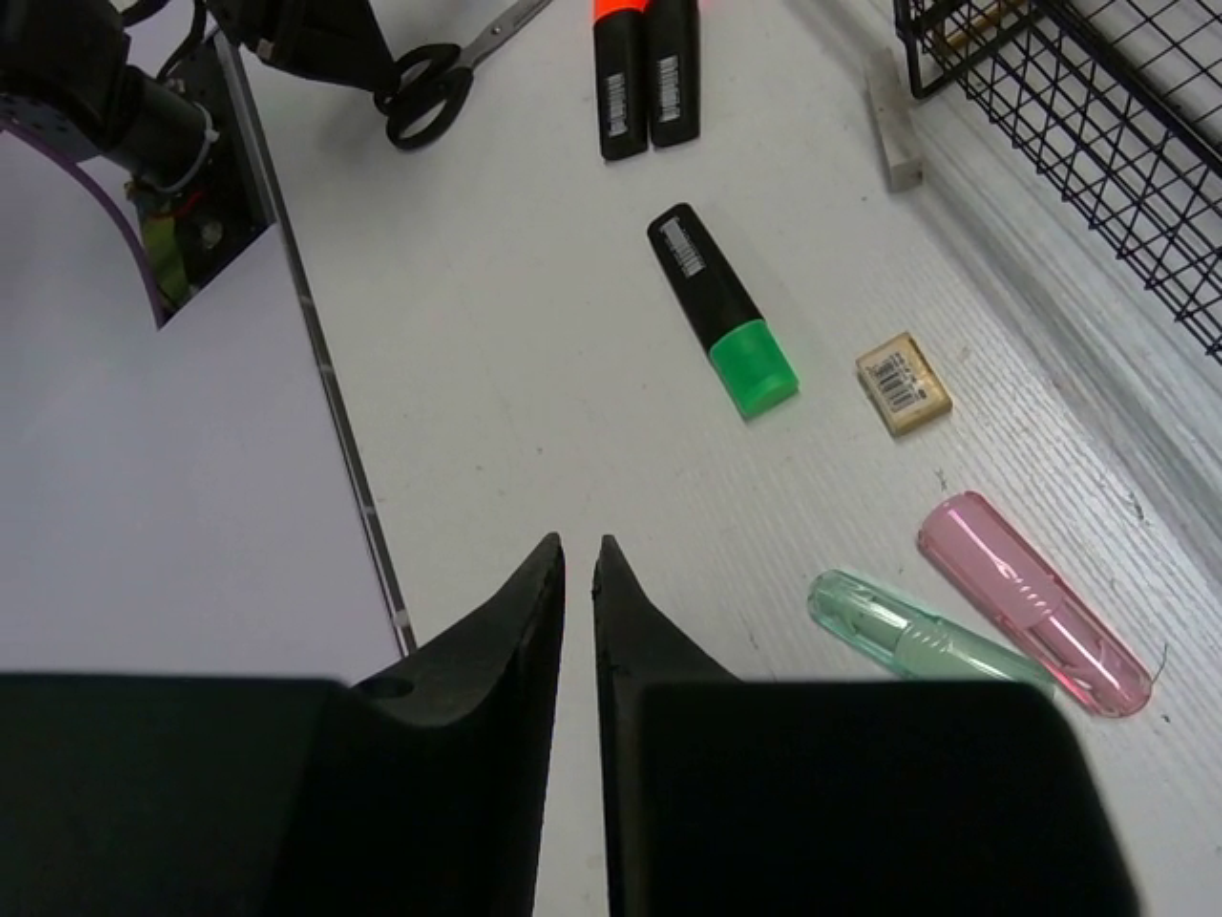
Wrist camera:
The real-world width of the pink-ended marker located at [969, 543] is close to 25 mm.
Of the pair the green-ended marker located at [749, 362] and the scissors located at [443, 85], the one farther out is the scissors.
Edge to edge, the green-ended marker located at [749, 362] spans 26 mm.
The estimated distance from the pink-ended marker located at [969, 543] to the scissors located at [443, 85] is 376 mm.
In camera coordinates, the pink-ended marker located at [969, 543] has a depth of 257 mm.
